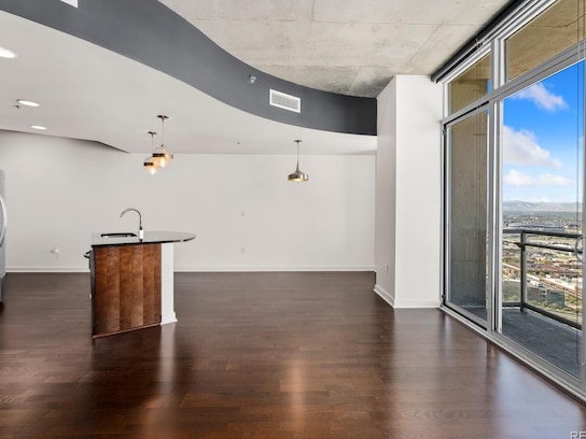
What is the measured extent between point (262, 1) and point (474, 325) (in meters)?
3.80

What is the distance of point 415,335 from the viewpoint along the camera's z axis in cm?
371

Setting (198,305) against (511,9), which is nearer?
(511,9)

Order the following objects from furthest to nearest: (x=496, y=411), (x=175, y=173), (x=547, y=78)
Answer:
(x=175, y=173)
(x=547, y=78)
(x=496, y=411)

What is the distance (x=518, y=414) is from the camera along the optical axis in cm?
227

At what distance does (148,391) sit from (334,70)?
392 centimetres

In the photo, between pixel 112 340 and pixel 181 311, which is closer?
pixel 112 340

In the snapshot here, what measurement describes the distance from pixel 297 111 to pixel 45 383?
4051 millimetres

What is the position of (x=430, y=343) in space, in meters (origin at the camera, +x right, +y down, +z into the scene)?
(1.32, 1.19, 3.48)

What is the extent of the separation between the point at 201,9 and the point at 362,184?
196 inches

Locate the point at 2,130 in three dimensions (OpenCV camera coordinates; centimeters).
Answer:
(-546, -167, 685)

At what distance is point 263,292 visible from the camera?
5.65m

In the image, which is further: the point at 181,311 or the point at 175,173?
the point at 175,173

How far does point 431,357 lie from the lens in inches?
124

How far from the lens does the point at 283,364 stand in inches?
119

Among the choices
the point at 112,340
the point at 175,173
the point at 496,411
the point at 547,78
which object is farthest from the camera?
the point at 175,173

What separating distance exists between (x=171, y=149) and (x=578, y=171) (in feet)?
20.1

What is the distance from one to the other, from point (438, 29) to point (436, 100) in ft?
4.28

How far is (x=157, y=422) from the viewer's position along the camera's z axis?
7.24 feet

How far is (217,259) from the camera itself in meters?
7.39

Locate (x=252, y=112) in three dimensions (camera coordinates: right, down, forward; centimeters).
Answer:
(-49, -130, 441)

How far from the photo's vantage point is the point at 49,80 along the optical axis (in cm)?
317

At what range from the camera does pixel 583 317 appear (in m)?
2.45
